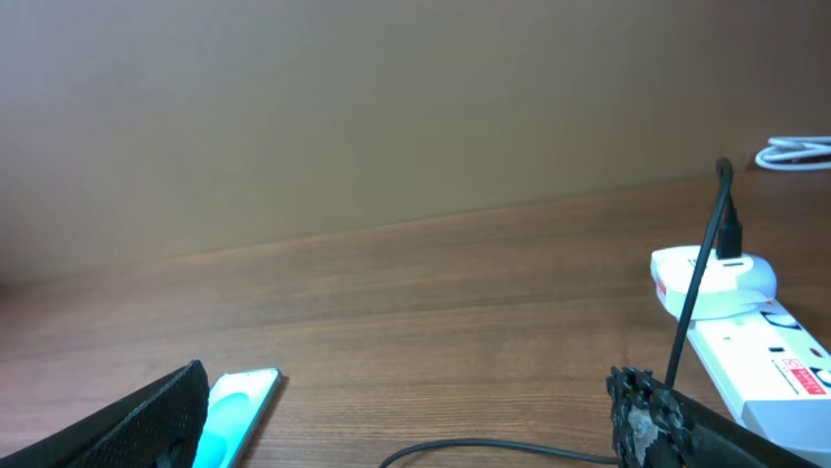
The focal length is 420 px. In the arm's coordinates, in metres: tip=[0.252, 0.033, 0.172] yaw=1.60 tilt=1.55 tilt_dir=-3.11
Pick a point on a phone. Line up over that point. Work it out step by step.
Phone: at (240, 395)
Spot straight below the gripper: below the image
Gap right in the image ≈ -0.200 m
Gap up in the image ≈ 0.203 m
Image right, in the arm's axes = (cos(yaw), sin(yaw)) = (cos(1.60), sin(1.60)) = (-0.029, 1.000)
Image up, in the arm's axes = (-sin(yaw), cos(yaw)) = (-1.000, -0.029)
Move = gap right * image right + gap up * image up = -0.200 * (-0.029, 1.000) + 0.203 * (-1.000, -0.029) = (-0.197, -0.206) m
Goal = tip + move = (0.252, 0.033) + (-0.197, -0.206) = (0.055, -0.173) m
Length of the move = sqrt((-0.197)^2 + (-0.206)^2) = 0.285 m
Lined up already (within 0.02 m)? 0.285 >= 0.02, so no
